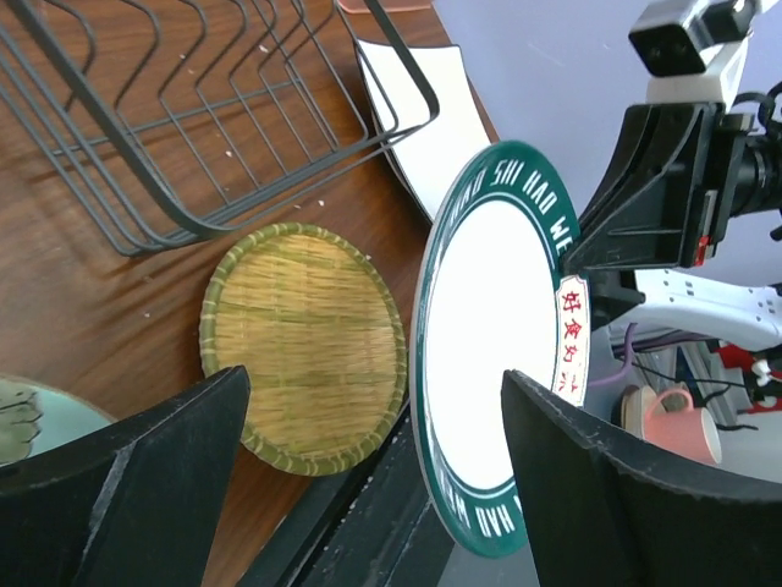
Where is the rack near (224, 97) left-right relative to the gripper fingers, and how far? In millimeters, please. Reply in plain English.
Maybe 122 mm left.
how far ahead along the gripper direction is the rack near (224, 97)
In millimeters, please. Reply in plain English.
Still 271 mm.
